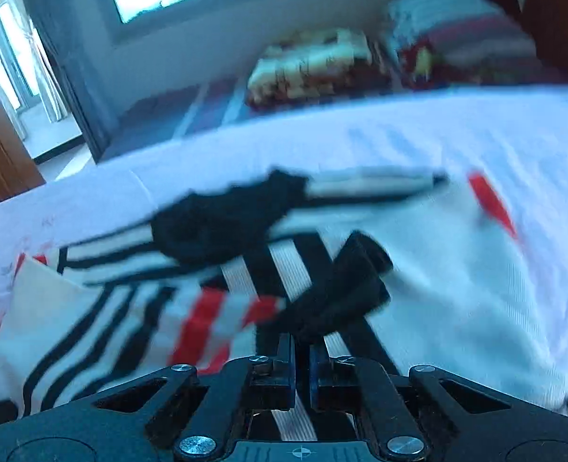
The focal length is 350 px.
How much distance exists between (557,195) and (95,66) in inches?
82.51

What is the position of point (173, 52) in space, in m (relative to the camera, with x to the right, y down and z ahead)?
(-0.586, -0.939, 1.636)

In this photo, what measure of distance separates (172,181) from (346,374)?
364 millimetres

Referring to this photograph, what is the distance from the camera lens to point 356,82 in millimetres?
1103

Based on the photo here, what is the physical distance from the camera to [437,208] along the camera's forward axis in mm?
243

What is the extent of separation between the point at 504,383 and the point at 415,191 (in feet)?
0.563

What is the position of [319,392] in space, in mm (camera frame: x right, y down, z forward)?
(9, 44, 89)

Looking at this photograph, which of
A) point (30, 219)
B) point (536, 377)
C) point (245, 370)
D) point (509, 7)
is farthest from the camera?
point (509, 7)

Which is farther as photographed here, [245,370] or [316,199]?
[316,199]

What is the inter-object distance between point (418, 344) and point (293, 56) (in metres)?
1.283

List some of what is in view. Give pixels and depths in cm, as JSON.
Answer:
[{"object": "sweater", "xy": [445, 291], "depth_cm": 20.1}]

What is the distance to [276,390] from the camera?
8.7 centimetres

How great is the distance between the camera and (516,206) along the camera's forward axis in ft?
0.828

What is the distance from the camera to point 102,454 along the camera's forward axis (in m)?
0.047

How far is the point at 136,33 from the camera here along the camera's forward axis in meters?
1.563

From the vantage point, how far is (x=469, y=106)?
1.288 ft

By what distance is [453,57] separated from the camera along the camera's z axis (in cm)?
102.4

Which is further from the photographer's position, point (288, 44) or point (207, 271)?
point (288, 44)
